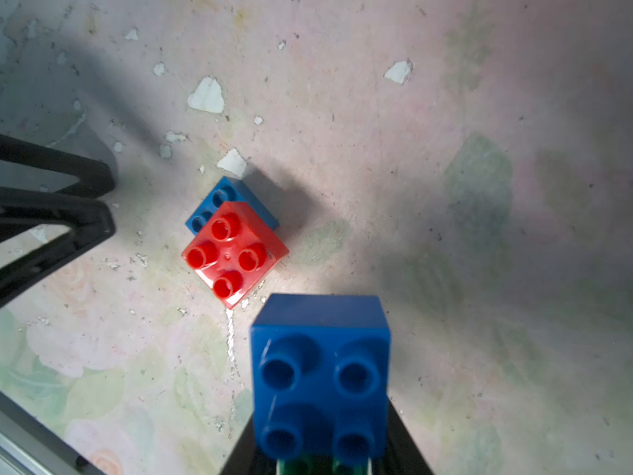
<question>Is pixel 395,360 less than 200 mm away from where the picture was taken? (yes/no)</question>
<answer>yes</answer>
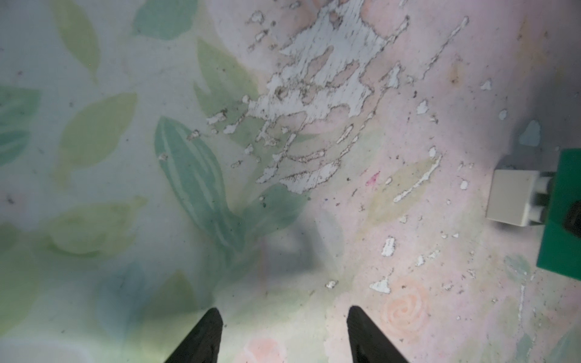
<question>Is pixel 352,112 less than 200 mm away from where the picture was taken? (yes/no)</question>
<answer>yes</answer>
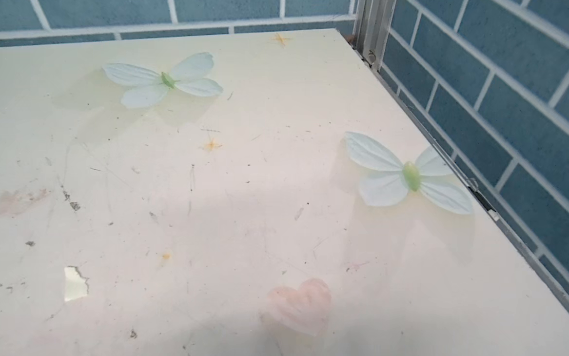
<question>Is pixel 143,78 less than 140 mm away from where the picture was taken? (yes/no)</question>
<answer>no</answer>
